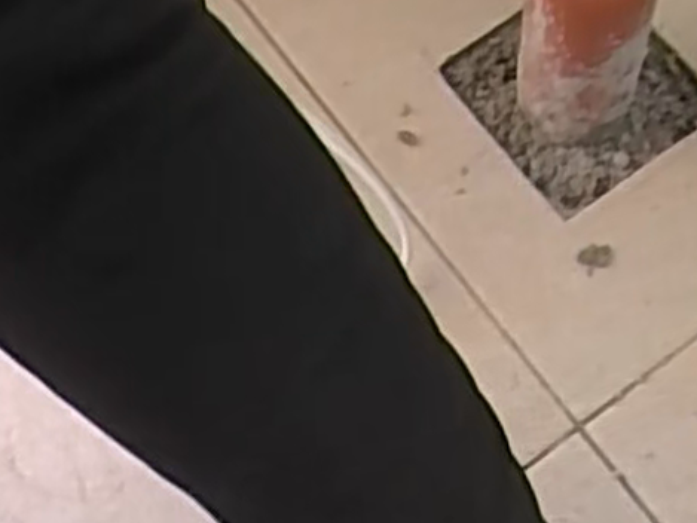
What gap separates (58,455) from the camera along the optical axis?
50.3 centimetres

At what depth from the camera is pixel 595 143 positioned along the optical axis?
0.535 meters

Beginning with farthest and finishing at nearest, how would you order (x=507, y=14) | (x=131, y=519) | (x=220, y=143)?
1. (x=507, y=14)
2. (x=131, y=519)
3. (x=220, y=143)

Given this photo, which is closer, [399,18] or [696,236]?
[696,236]

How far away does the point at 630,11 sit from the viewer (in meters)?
0.442

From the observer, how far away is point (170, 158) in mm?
243

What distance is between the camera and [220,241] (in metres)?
0.258

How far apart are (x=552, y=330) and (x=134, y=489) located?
0.202 m

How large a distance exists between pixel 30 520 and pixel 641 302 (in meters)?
0.293

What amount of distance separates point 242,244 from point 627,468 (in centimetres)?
28.5

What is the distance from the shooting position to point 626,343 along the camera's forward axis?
1.647ft

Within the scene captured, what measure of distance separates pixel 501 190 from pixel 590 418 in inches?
4.65

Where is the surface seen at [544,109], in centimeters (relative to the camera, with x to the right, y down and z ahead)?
(9.3, -7.2, 52.2)

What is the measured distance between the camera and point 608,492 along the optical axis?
479mm

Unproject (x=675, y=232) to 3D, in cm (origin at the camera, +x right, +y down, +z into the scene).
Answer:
(15.5, -1.4, 51.6)

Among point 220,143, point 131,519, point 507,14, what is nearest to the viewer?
point 220,143

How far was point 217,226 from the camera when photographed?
256mm

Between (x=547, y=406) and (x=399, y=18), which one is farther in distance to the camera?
(x=399, y=18)

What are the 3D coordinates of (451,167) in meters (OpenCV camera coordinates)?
(0.050, -0.046, 0.537)

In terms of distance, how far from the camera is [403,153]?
54.0 centimetres

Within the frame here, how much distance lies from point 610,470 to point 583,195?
0.437ft

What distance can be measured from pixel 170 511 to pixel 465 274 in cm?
17.2

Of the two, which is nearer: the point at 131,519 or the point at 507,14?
the point at 131,519
